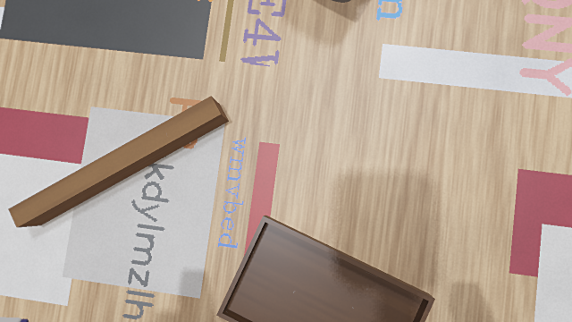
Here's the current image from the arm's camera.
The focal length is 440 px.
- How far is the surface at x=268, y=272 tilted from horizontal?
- 0 degrees
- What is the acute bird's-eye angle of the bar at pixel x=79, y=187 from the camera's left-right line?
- 28 degrees
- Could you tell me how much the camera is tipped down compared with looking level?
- 83 degrees
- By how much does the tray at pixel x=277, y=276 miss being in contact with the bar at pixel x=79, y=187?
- 0.043m
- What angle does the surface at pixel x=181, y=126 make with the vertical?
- 90 degrees
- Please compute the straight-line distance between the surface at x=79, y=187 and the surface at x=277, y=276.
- 0.087m
